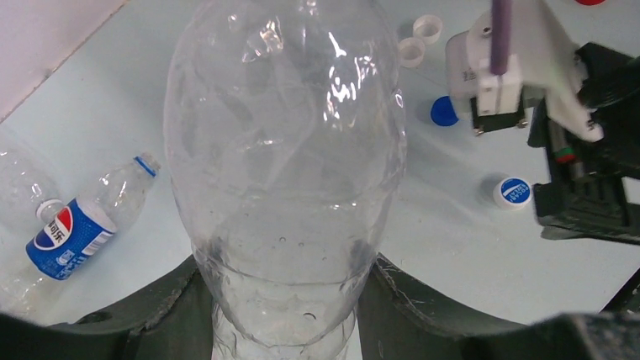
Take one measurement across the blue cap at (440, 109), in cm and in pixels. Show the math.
True size ≈ 2.9 cm
Edge pixels: (437, 100), (447, 126)
Size in pixels = sqrt((447 - 437)^2 + (126 - 100)^2) = 28 px
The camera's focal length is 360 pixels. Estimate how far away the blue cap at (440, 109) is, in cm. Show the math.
Depth = focal length * true size / size in pixels = 360 * 2.9 / 28 = 37.3 cm
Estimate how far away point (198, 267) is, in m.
0.110
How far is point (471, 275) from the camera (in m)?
0.333
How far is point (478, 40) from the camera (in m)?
0.173
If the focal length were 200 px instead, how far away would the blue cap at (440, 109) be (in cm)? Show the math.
Depth = focal length * true size / size in pixels = 200 * 2.9 / 28 = 20.7 cm
